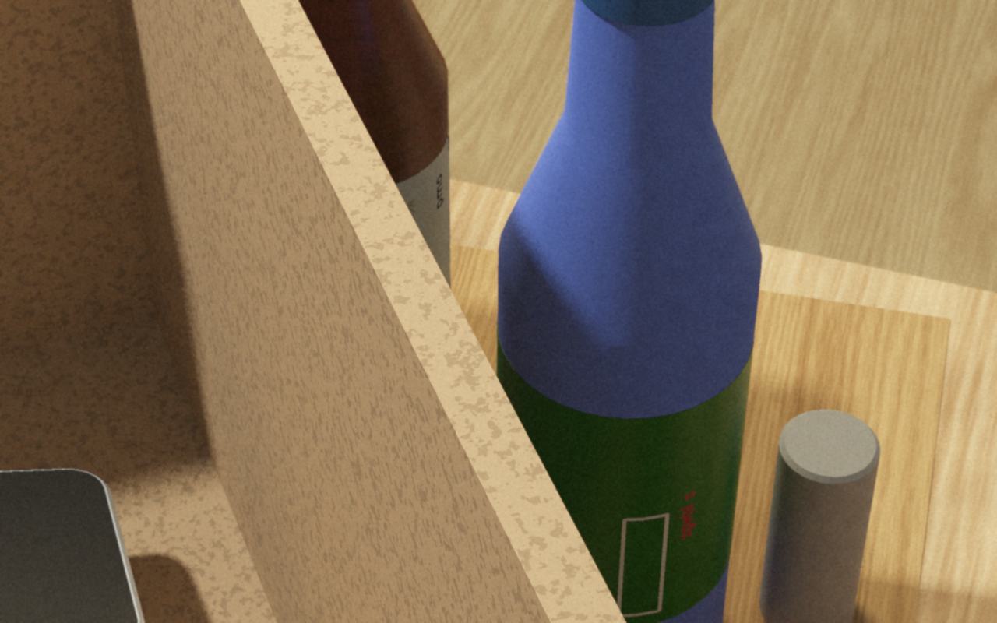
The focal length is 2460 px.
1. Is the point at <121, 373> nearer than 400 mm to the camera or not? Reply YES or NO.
NO
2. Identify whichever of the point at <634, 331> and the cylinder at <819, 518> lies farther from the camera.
cylinder at <819, 518>
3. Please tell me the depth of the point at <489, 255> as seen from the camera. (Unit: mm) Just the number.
761
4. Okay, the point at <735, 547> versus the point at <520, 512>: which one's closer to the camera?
point at <520, 512>
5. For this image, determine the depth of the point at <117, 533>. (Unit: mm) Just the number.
629
